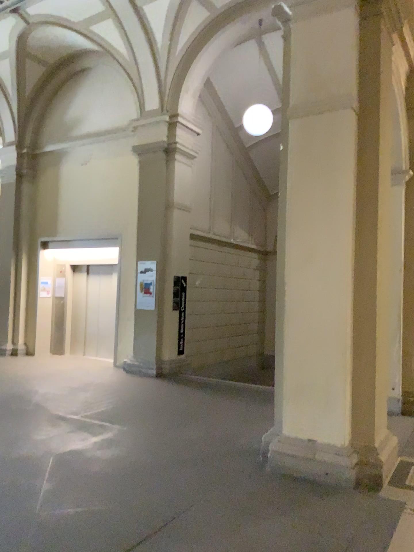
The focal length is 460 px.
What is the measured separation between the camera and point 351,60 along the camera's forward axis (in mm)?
3955

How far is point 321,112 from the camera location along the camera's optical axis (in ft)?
13.1

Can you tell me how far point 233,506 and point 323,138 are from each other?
3035 mm

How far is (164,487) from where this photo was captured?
3.52m

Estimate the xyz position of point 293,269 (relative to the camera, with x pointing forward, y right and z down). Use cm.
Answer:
(409, 76, -4)

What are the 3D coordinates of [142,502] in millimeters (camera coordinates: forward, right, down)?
(3258, -465, 1617)

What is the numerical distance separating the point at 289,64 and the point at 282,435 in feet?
11.2

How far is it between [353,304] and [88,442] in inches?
111

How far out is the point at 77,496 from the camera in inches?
131

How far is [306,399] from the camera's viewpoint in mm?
3963

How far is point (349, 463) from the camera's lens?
3760 millimetres

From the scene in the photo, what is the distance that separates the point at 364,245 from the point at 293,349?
3.57 feet

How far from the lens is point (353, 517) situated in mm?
3139

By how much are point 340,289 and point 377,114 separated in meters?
1.66

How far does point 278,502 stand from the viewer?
11.0ft

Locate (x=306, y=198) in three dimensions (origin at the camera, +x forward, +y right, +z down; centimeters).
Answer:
(405, 87, -67)

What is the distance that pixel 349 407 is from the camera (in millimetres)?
3877
